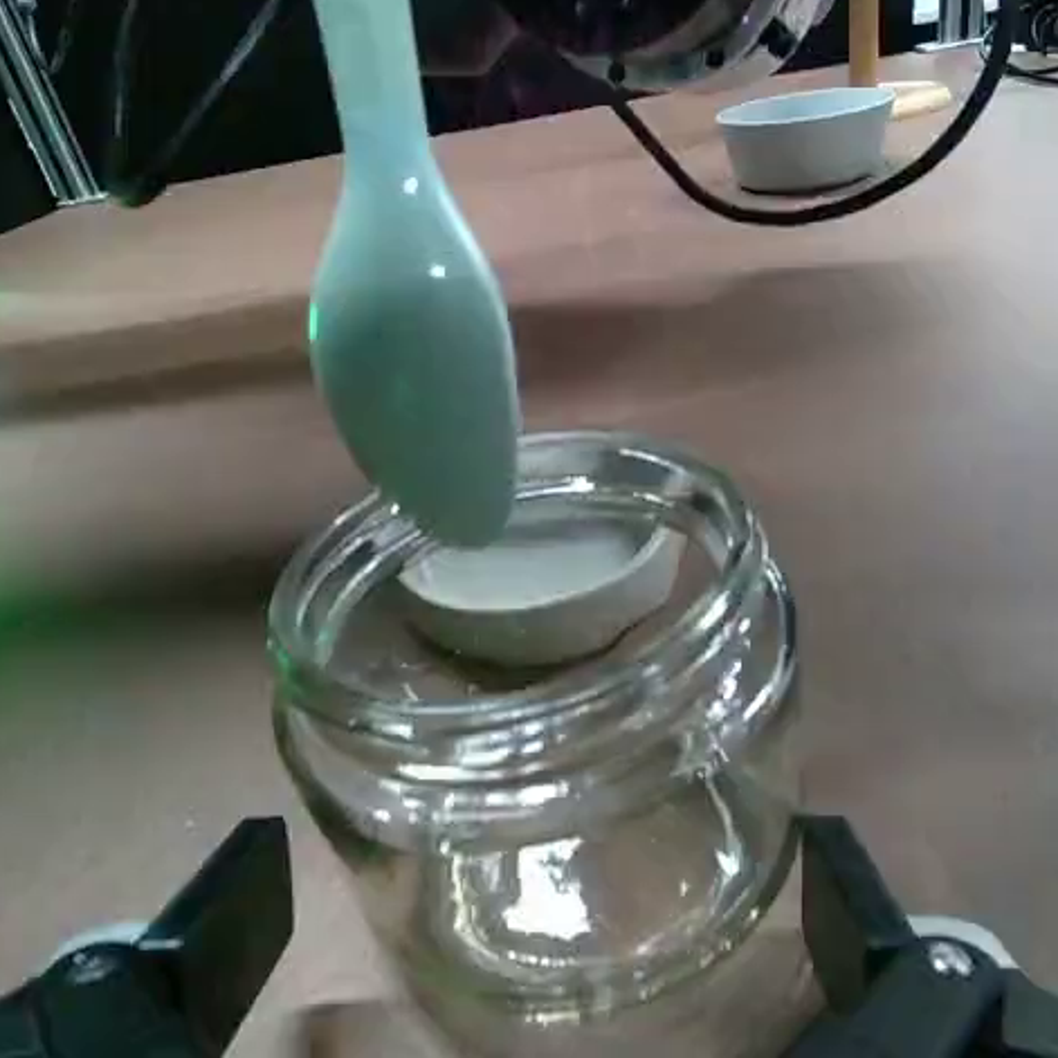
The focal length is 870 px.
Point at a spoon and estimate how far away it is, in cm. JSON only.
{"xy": [421, 315], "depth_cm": 14.4}
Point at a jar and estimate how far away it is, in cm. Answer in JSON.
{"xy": [553, 879], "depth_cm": 13.6}
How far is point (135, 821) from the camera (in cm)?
19.2
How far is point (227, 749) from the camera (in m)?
0.207
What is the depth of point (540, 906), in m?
0.136
